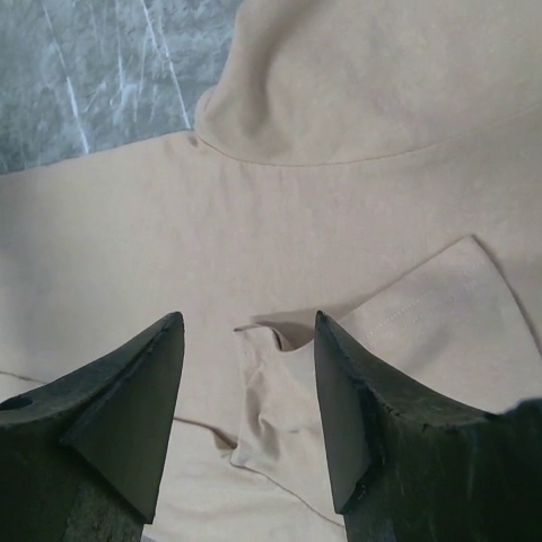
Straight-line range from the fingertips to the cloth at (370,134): 13.2 cm.
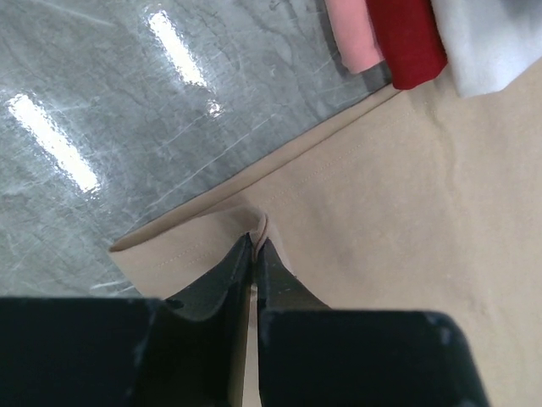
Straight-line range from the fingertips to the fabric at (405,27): 12.6 cm.
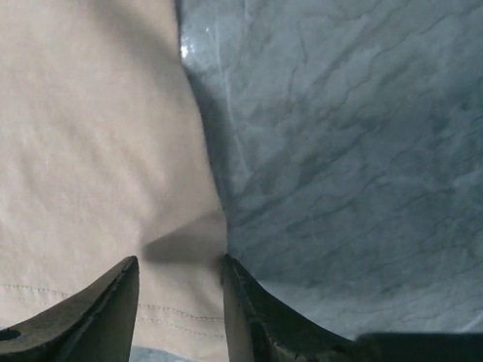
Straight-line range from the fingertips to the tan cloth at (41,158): 7.0 cm.
